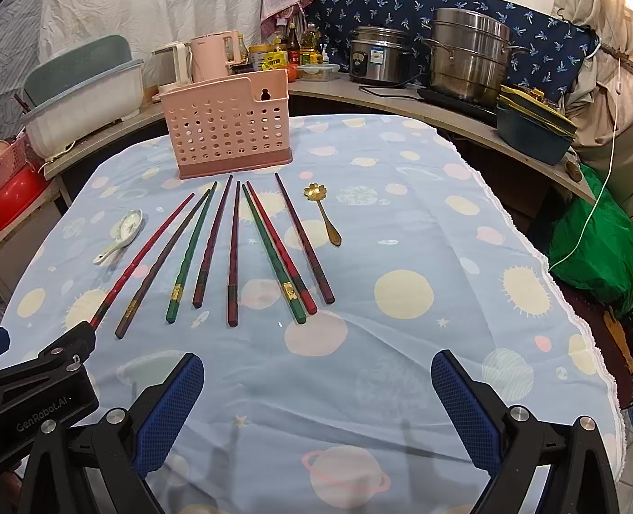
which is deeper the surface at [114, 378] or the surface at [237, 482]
The surface at [114, 378].
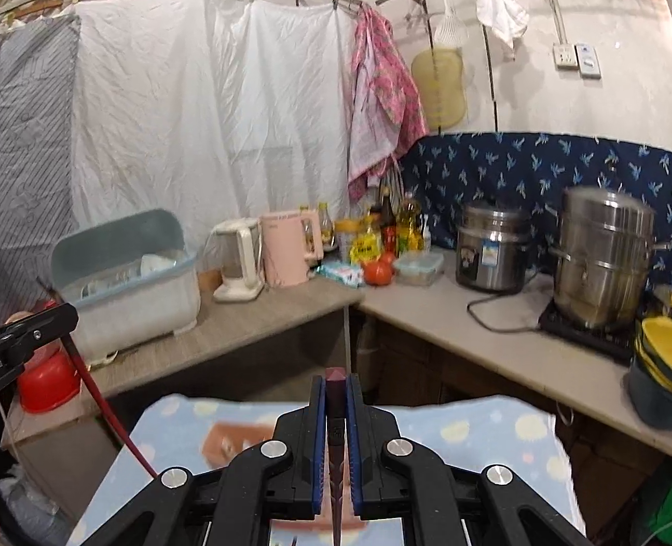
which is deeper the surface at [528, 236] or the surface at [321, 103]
The surface at [321, 103].
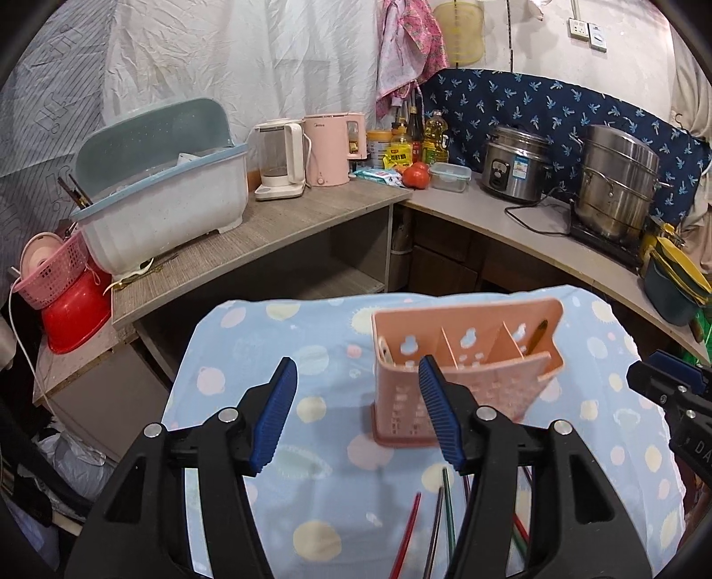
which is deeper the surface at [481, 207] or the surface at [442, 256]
The surface at [442, 256].
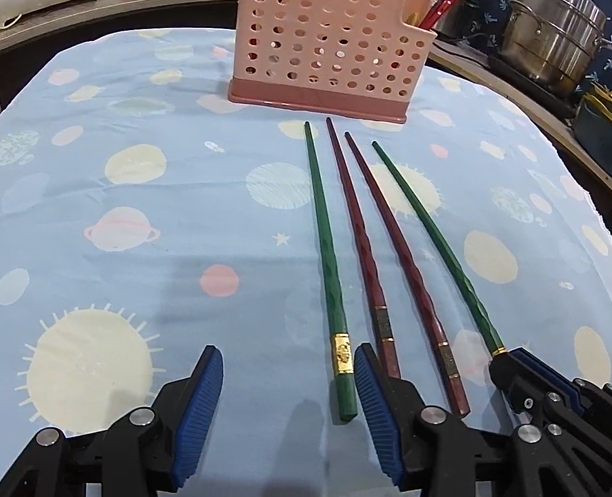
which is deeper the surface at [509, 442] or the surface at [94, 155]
The surface at [94, 155].
